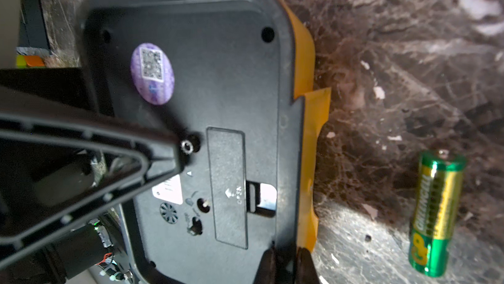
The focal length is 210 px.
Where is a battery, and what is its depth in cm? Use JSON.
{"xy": [436, 214], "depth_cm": 7.9}
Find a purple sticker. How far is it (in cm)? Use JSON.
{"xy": [152, 73], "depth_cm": 10.0}
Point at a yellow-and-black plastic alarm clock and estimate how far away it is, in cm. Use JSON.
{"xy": [195, 78], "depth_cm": 9.3}
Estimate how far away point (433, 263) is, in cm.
8.3
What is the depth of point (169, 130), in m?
0.104
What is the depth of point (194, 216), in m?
0.116
